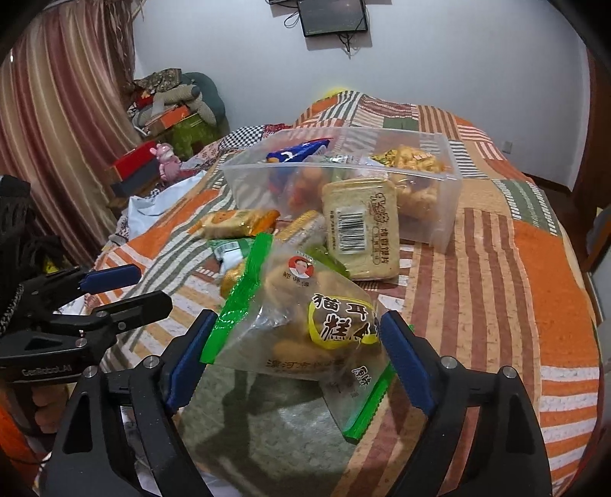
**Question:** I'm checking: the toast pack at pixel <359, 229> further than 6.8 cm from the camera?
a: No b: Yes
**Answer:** b: Yes

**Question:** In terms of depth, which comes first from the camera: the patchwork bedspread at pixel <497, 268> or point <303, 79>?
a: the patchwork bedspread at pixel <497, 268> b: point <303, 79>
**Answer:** a: the patchwork bedspread at pixel <497, 268>

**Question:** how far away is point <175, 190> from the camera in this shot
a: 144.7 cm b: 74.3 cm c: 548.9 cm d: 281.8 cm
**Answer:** b: 74.3 cm

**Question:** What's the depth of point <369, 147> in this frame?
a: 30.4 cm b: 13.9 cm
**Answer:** a: 30.4 cm

